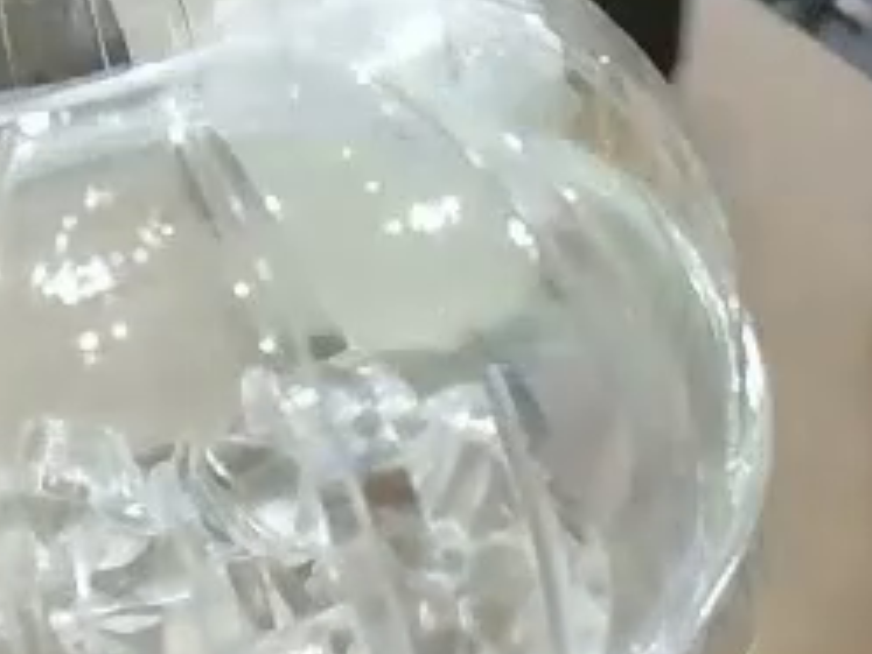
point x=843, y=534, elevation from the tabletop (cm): 0.0
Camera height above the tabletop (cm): 28.6
